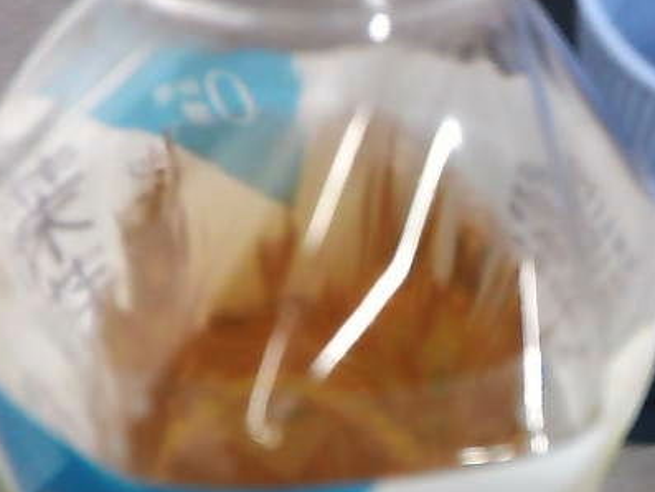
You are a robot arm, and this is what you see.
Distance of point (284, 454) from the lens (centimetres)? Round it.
approx. 14cm

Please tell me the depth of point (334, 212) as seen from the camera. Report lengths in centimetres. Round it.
approx. 23cm

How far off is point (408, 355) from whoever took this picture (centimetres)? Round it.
approx. 20cm

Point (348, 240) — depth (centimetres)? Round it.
approx. 23cm

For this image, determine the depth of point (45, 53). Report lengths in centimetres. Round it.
approx. 34cm

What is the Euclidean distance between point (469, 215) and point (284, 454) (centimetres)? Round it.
approx. 12cm

